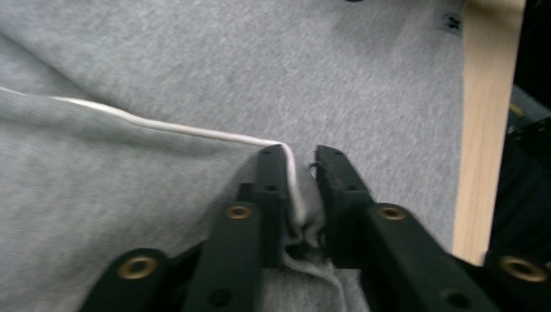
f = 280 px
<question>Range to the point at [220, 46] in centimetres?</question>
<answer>Approximately 14.1 centimeters</answer>
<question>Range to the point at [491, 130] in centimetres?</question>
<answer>Approximately 17.6 centimeters</answer>
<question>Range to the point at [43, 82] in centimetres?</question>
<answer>Approximately 9.3 centimeters</answer>
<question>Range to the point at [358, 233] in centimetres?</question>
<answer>Approximately 7.8 centimeters</answer>
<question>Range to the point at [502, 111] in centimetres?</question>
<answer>Approximately 18.5 centimeters</answer>
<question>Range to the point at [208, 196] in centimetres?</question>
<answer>Approximately 9.5 centimeters</answer>
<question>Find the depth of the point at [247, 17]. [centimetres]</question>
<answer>Approximately 15.3 centimeters</answer>
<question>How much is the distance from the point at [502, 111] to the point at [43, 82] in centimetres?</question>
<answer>Approximately 24.5 centimeters</answer>
